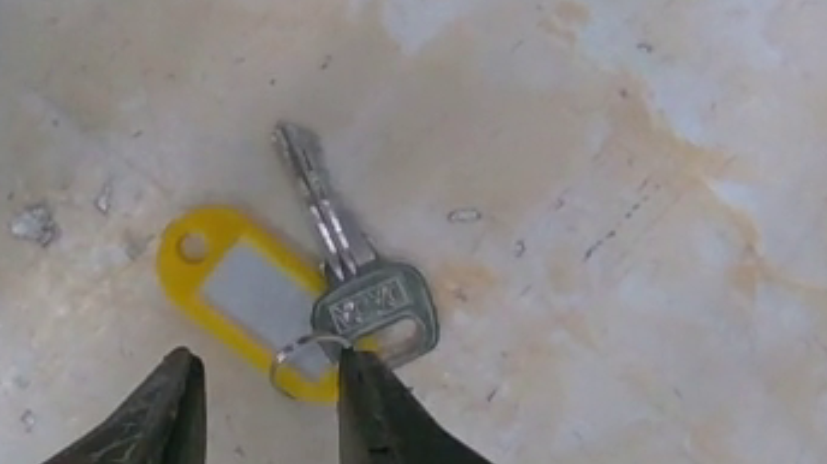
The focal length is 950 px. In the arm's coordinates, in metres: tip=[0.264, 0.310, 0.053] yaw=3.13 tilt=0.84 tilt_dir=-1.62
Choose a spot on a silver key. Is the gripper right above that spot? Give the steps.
Silver key: at (378, 299)
Spot straight below the gripper: (270, 331)
Offset right in the picture ≈ 0.021 m
Offset up in the picture ≈ 0.006 m
Picture right, in the arm's axes = (cos(yaw), sin(yaw)) = (cos(3.13), sin(3.13)) = (-1.000, 0.012)
Picture up, in the arm's axes = (-sin(yaw), cos(yaw)) = (-0.012, -1.000)
Move = offset right × picture right + offset up × picture up = 0.021 × (-1.000, 0.012) + 0.006 × (-0.012, -1.000) = (-0.021, -0.006) m
Target = tip + move = (0.264, 0.310) + (-0.021, -0.006) = (0.243, 0.304) m
Distance to move = √((-0.021)² + (-0.006)²) = 0.022 m
Lined up (within 0.02 m)? 0.022 ≥ 0.02, so no
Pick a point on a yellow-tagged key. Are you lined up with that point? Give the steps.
Yellow-tagged key: at (222, 265)
Spot straight below the gripper: (270, 331)
Offset right in the picture ≈ -0.010 m
Offset up in the picture ≈ 0.013 m
Picture right, in the arm's axes = (cos(yaw), sin(yaw)) = (cos(3.13), sin(3.13)) = (-1.000, 0.012)
Picture up, in the arm's axes = (-sin(yaw), cos(yaw)) = (-0.012, -1.000)
Move = offset right × picture right + offset up × picture up = -0.010 × (-1.000, 0.012) + 0.013 × (-0.012, -1.000) = (0.010, -0.013) m
Target = tip + move = (0.264, 0.310) + (0.010, -0.013) = (0.274, 0.297) m
Distance to move = √(0.010² + (-0.013)²) = 0.016 m
Lined up (within 0.02 m)? 0.016 < 0.02, so yes
